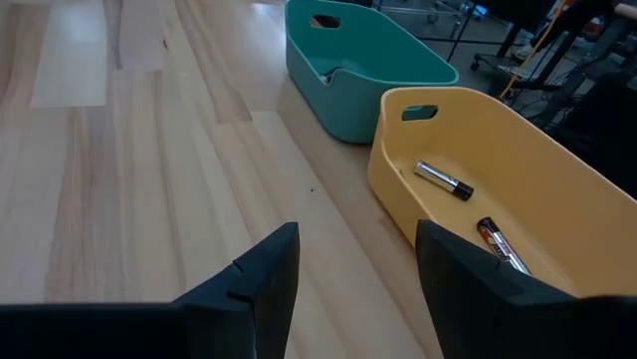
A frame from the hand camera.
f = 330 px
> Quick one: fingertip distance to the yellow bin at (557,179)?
approximately 15.5 cm
